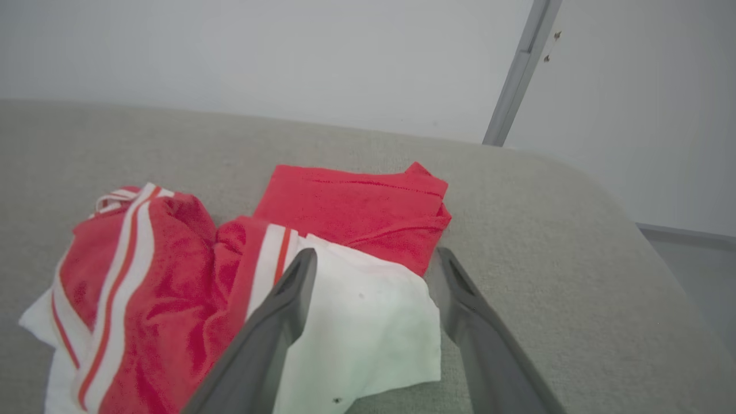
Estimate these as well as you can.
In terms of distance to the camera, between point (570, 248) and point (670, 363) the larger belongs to point (570, 248).
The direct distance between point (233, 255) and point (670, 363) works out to 0.30 m.
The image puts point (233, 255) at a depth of 0.14 m.
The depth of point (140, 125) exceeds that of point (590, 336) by 0.15 m.
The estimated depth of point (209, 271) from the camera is 0.15 m.
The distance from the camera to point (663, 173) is 0.61 m.
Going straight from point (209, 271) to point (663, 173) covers 0.88 m.
